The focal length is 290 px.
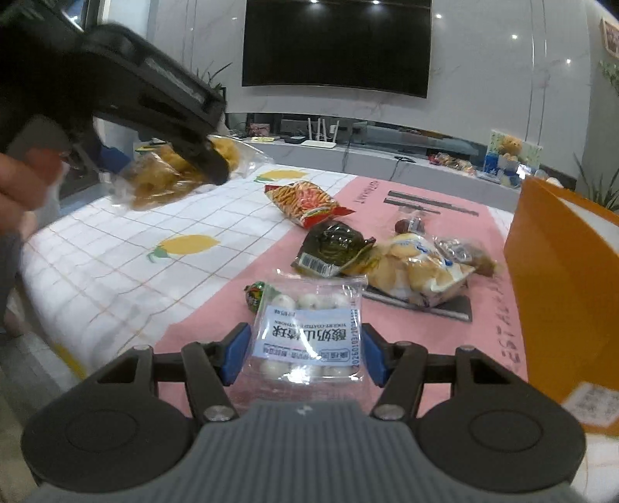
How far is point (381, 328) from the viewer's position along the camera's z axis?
20.6 cm

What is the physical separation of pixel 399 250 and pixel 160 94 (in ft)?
0.672

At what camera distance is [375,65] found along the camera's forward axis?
1321mm

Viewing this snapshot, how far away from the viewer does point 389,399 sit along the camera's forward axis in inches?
2.45

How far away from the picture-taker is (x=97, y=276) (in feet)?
0.781

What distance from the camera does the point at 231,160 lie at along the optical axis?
0.187m

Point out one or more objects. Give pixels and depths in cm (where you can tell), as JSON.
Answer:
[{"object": "dark green packet", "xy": [332, 248], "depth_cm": 26.4}, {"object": "green roll", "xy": [255, 296]}, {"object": "red chip bag", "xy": [306, 201], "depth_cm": 34.1}, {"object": "pink mat", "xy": [217, 310], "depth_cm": 21.4}, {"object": "blue label", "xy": [310, 333], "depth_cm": 12.5}]

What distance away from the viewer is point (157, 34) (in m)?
1.614

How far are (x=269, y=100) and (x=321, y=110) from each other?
1.212ft

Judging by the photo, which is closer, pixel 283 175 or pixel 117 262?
pixel 117 262

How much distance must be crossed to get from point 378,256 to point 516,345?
146mm

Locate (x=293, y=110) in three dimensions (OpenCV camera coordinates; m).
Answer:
(-0.081, -0.972, 1.705)

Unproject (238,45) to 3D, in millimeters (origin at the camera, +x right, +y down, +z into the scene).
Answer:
(-457, -1456, 1534)

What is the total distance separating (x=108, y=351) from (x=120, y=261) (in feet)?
0.436

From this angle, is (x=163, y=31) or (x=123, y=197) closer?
(x=123, y=197)

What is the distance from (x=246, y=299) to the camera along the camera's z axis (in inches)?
8.86

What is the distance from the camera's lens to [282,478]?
41mm

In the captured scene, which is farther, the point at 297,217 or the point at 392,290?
the point at 297,217
